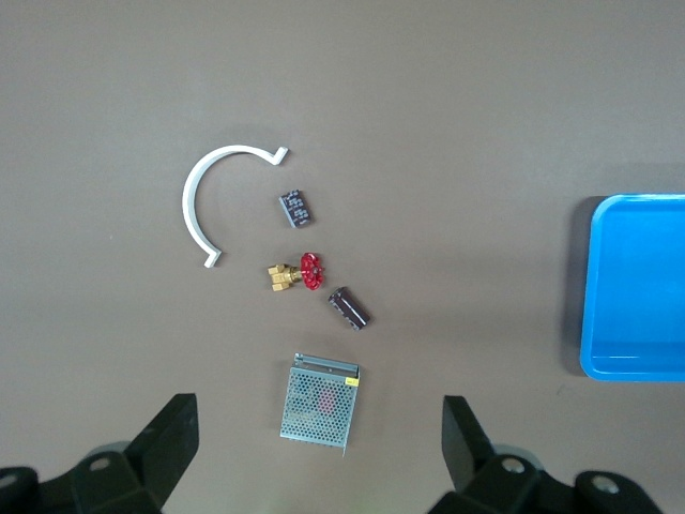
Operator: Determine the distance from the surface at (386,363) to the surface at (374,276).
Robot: 134 mm
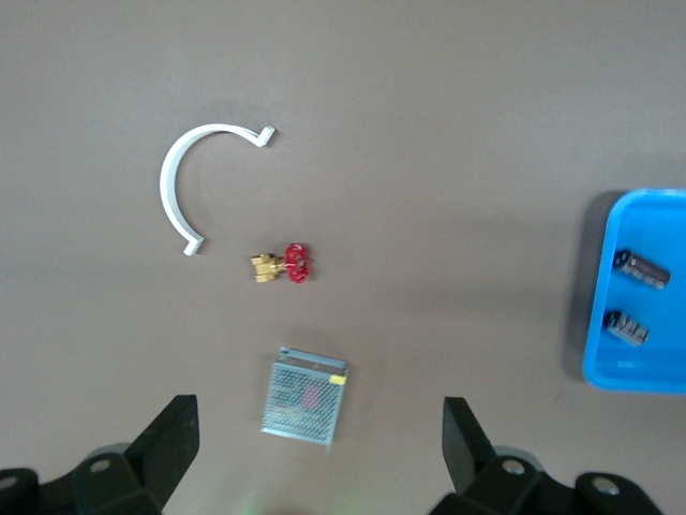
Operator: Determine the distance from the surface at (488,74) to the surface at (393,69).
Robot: 115 mm
